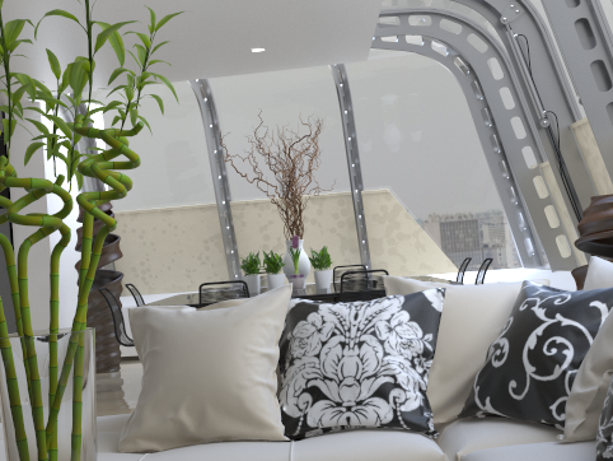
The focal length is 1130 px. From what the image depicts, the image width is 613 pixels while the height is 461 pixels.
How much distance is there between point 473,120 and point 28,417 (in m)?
10.1

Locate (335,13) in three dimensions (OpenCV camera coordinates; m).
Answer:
(0.22, -1.68, 8.73)

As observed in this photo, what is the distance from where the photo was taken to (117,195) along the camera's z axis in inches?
87.2

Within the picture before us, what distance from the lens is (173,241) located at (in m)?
13.2

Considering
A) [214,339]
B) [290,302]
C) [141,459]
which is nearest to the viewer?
[141,459]

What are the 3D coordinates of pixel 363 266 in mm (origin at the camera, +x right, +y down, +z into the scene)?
(635, 404, 12572)

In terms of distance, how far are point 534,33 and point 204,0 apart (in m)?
2.66

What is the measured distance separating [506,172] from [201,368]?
8.96 metres

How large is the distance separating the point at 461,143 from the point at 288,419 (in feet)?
29.3

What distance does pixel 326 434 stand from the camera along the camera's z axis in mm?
3571

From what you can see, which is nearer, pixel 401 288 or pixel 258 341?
pixel 258 341

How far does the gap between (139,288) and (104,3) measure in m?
6.07

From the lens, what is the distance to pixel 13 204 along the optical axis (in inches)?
86.7

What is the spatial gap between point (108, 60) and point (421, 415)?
7212 millimetres

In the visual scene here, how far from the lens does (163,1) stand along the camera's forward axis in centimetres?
798

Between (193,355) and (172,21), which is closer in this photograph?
(193,355)

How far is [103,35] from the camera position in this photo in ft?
7.65

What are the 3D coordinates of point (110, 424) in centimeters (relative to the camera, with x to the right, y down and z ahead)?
(-73, 72, 424)

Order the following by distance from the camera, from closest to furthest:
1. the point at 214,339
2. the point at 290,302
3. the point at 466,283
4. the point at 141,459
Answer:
the point at 141,459, the point at 214,339, the point at 290,302, the point at 466,283

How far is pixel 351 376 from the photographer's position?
3571mm

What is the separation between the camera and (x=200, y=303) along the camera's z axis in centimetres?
801

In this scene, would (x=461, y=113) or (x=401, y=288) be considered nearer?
(x=401, y=288)

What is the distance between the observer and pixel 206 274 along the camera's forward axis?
43.6 feet
